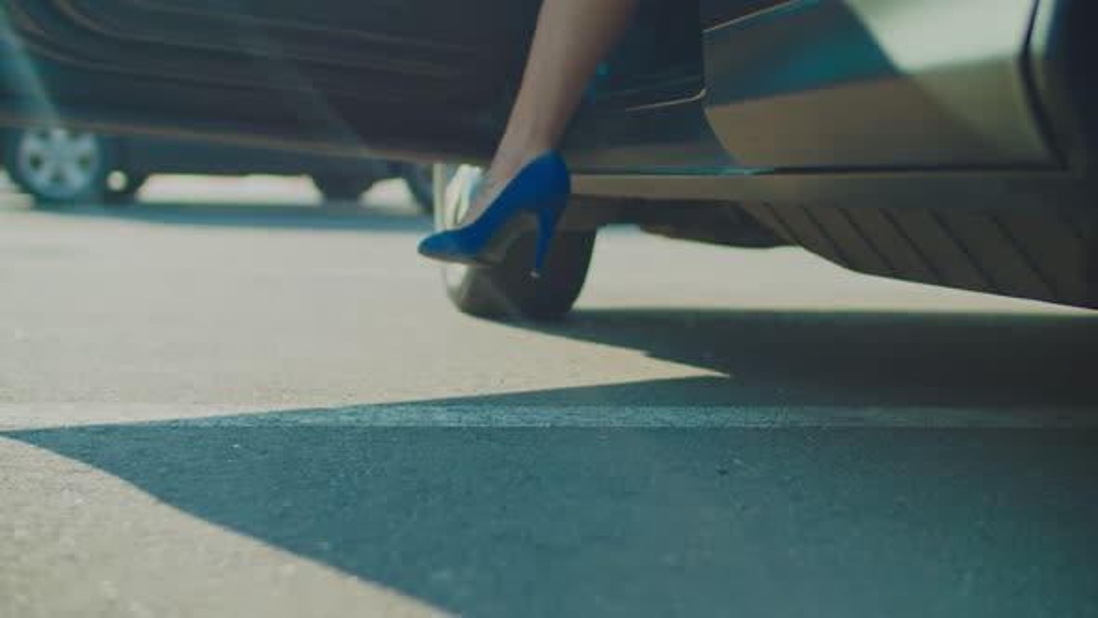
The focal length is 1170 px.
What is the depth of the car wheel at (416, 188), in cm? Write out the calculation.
Edge pixels: (424, 164), (426, 214)
Physical size ≈ 35.3 cm
Size in the image = √((426 − 424)² + (214 − 164)²) = 50 px
Depth = focal length × physical size / size in the image = 1170 × 35.3 / 50 = 826.0 cm
